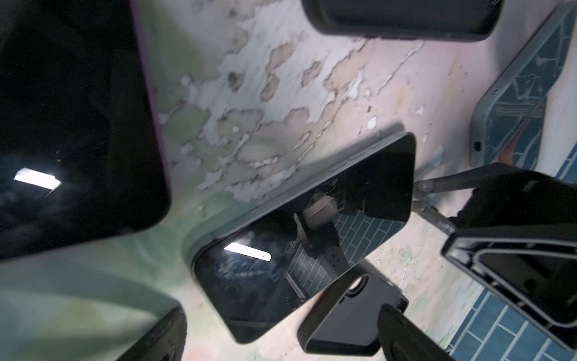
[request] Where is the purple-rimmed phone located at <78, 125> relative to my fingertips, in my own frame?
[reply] Left: 5.4 cm / up: 8.0 cm / back: 0.3 cm
